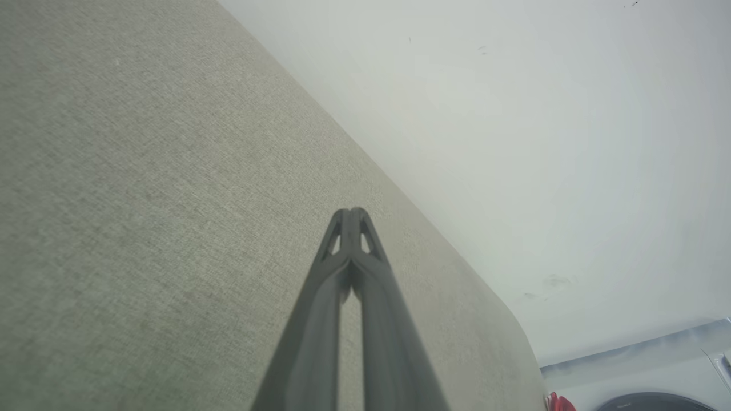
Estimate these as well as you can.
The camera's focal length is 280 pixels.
How far away from the viewer does the point at (159,122) sit, in cm? Number only. -> 19.3
Based on this photo, what's the distance between the point at (531,115) and the point at (596,308), in cm? Number only. -> 77.1
Estimate the distance from the camera to the point at (596,308). Measure in cm. Number only. -> 91.4
